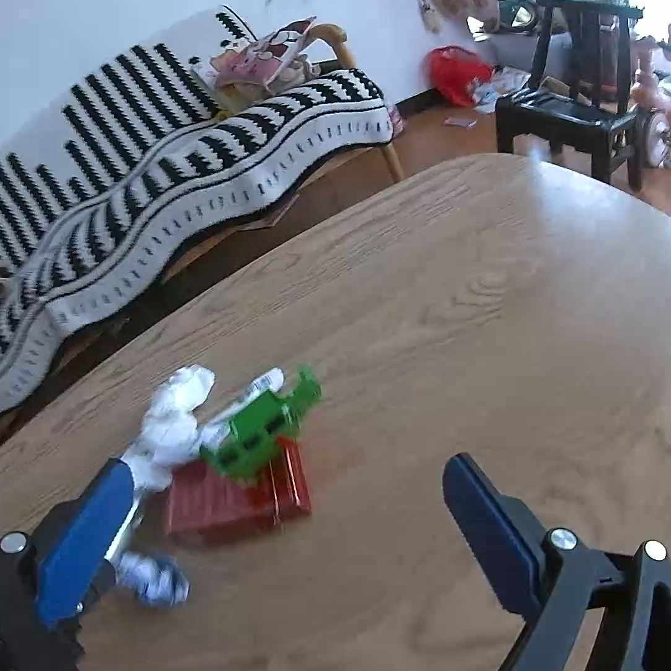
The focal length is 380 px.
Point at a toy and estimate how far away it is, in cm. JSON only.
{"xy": [268, 418], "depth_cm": 20.6}
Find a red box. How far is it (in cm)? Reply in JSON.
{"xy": [210, 508], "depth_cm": 21.6}
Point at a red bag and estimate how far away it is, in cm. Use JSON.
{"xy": [458, 71], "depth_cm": 145.8}
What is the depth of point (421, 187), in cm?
38.4
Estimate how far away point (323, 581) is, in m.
0.185
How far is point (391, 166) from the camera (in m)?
1.077
